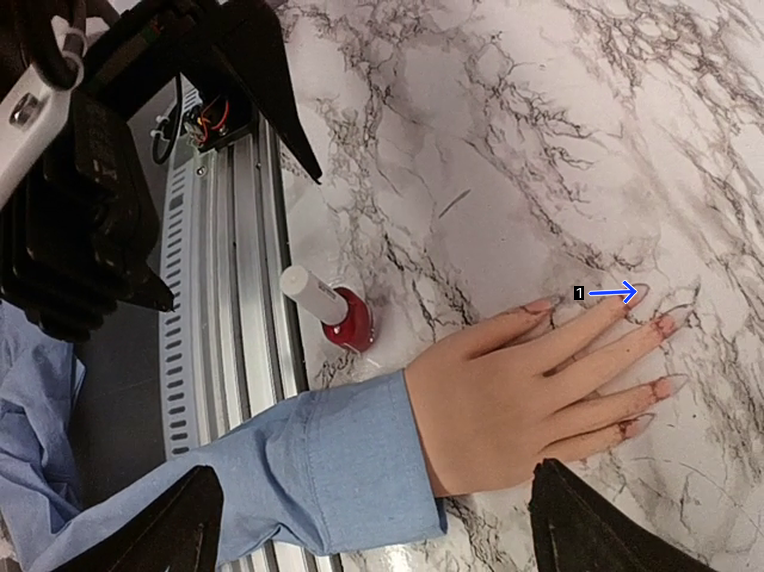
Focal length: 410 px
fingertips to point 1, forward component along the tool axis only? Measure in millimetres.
111 mm
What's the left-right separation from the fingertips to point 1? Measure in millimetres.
143 mm to the right
